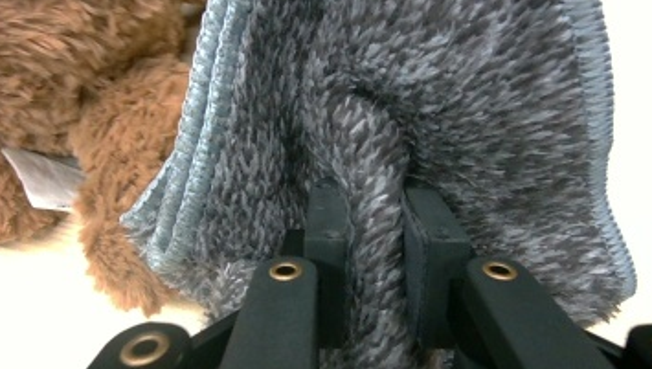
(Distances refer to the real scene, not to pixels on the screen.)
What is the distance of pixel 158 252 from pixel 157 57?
105mm

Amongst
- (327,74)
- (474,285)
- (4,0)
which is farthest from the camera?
(4,0)

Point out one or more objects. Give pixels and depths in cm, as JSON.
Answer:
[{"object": "grey towel", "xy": [458, 100], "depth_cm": 8.6}]

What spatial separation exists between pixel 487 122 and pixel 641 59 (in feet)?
0.567

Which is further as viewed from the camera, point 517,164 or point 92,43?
point 92,43

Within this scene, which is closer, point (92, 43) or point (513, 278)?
point (513, 278)

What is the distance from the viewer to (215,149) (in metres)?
0.092

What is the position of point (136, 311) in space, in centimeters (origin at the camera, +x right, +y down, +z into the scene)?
(-8.1, 5.4, 17.3)

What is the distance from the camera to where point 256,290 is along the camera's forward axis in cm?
6.7

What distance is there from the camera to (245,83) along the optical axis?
3.48 inches

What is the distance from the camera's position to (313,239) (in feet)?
0.255

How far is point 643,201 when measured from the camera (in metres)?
0.167

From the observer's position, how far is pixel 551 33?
0.246 ft

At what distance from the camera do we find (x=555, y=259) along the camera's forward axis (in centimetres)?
9.4

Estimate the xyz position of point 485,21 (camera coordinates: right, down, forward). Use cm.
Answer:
(3.1, -3.2, 7.8)

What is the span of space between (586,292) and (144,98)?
167 millimetres

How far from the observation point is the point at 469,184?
0.312ft
